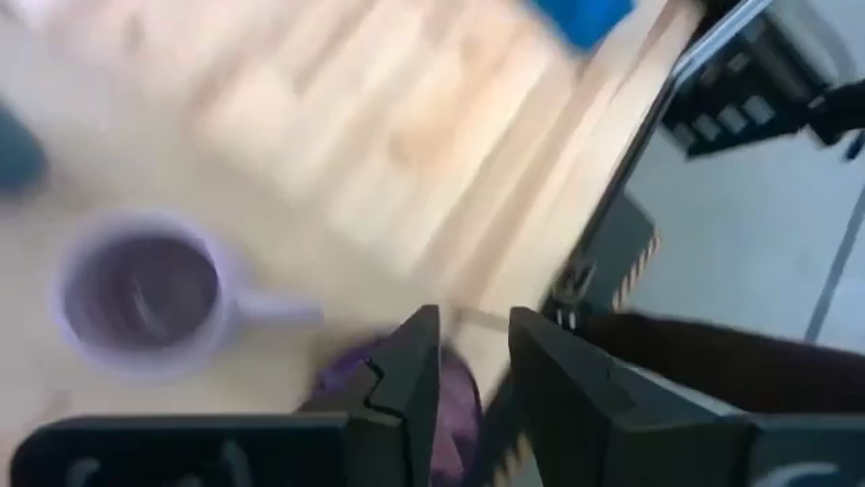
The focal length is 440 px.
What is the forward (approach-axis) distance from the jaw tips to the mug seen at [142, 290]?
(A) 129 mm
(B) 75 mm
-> (A)
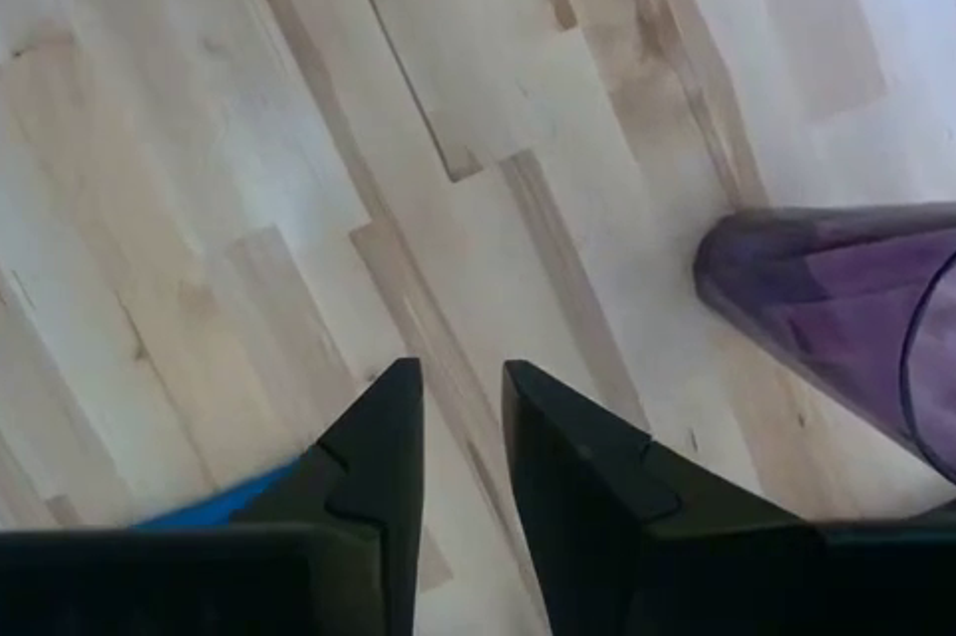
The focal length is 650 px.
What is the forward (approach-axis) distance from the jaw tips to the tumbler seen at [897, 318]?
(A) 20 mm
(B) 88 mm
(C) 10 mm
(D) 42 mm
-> (B)
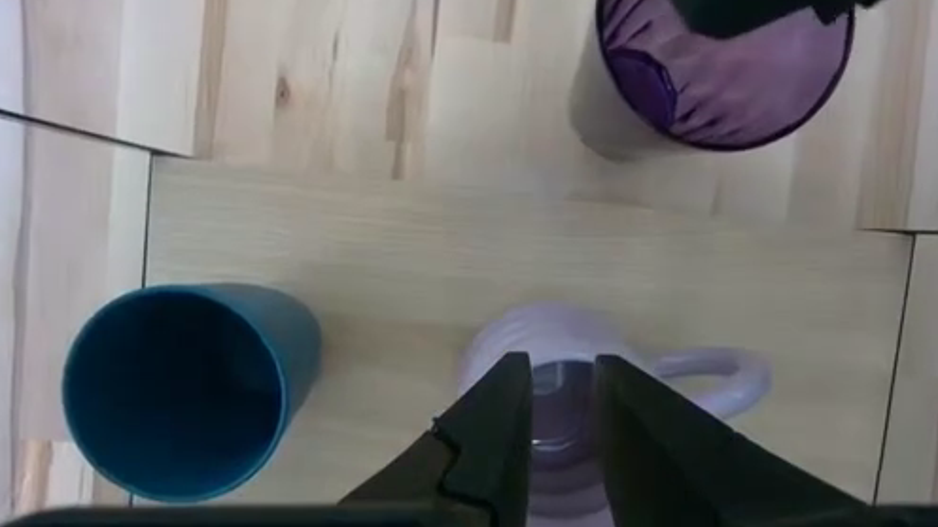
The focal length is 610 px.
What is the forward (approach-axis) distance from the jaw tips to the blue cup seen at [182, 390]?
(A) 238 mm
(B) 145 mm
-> (B)
